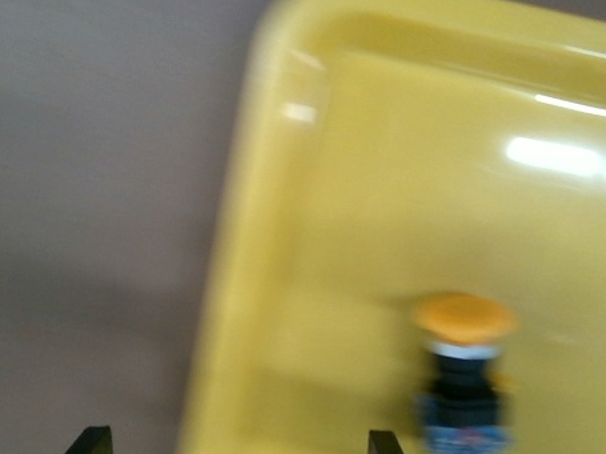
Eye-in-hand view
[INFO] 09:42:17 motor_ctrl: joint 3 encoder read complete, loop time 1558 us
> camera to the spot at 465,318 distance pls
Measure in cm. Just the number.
23
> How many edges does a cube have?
12 edges
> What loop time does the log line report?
1558 us
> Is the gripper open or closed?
Open
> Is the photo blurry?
Yes, it is
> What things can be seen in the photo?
A yellow tray on a grey surface, a small object with an orange top and black and blue parts, and two dark gripper tips.
